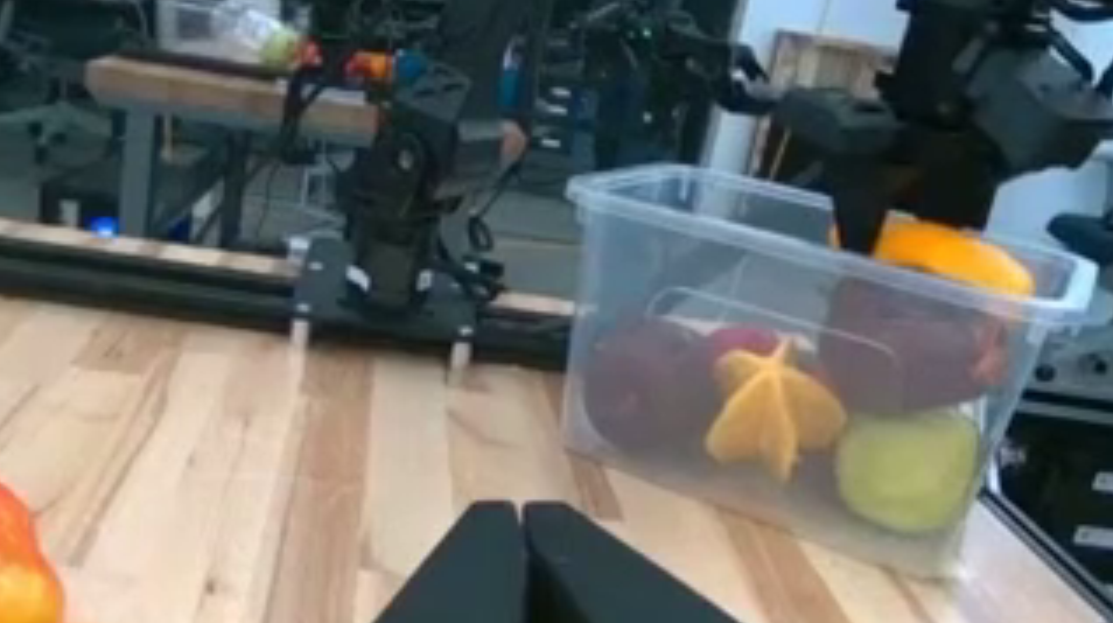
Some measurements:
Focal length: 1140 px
Someone directly in front of the camera, looking back at it, wants to face the bin near (883, 348). Should they turn left or right? left
Which side edge of the image, left or right, would the bin near (883, 348) reach if pushed sideways along the longest route out? left
